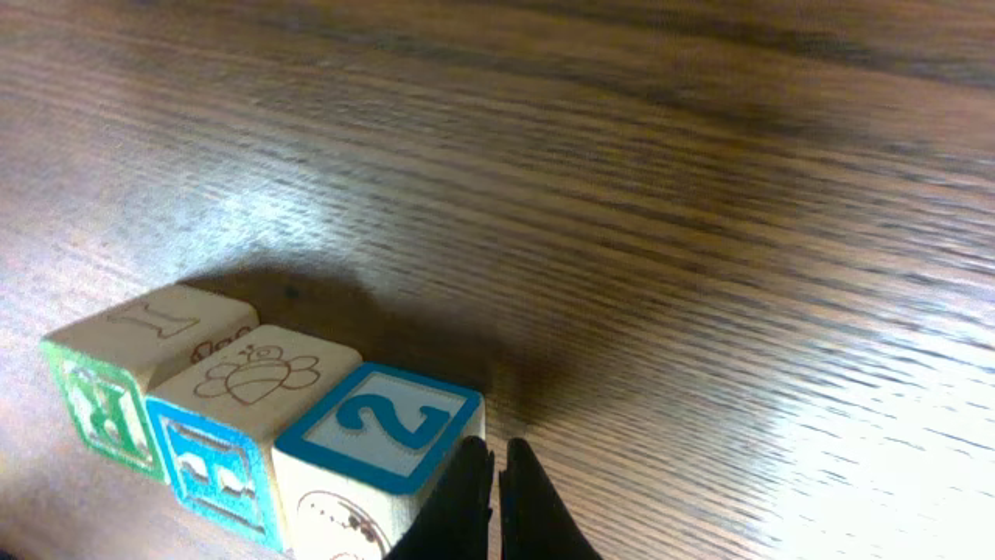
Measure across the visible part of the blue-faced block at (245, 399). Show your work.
Actual size ≈ 4.1 cm
Endpoints: (201, 513), (274, 327)
Apparent size = √((274 − 201)² + (513 − 327)²) = 200 px
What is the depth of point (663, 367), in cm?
8.4
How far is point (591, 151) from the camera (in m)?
0.076
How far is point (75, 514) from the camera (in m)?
0.223
